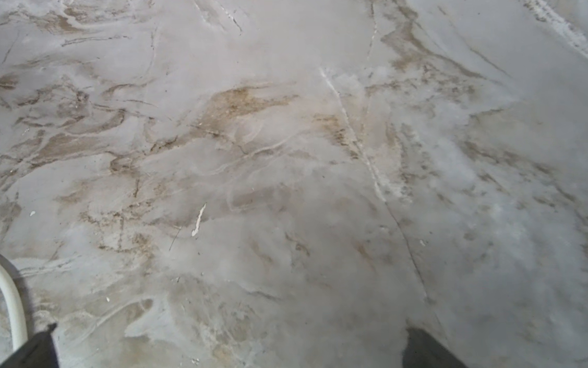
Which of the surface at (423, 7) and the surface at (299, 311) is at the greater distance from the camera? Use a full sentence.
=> Between the surface at (423, 7) and the surface at (299, 311), the more distant from the lens is the surface at (423, 7).
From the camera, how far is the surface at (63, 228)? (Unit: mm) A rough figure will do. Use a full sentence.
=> Relative to the camera, the surface at (63, 228) sits at a depth of 198 mm.
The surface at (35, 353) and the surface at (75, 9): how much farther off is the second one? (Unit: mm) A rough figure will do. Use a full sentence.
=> Measured from the camera, the surface at (75, 9) sits behind the surface at (35, 353) by 172 mm.
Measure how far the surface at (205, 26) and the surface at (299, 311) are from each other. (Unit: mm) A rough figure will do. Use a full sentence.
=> The direct distance between the surface at (205, 26) and the surface at (299, 311) works out to 186 mm.
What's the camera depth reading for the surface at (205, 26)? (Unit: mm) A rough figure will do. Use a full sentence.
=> The estimated depth of the surface at (205, 26) from the camera is 239 mm.
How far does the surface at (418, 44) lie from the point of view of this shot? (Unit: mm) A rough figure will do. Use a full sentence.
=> From the lens, the surface at (418, 44) is about 232 mm away.
